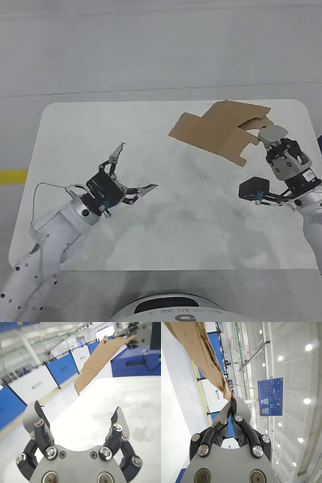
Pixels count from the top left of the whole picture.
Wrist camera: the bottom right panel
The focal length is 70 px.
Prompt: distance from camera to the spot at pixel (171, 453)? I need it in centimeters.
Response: 28.4cm

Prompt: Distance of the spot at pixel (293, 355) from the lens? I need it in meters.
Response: 3.178m

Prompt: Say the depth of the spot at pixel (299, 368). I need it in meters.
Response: 3.108m

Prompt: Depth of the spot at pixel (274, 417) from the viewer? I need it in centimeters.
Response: 504.9cm

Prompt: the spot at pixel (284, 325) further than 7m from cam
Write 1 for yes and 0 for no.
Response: 0

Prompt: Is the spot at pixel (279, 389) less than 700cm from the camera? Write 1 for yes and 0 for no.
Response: 1

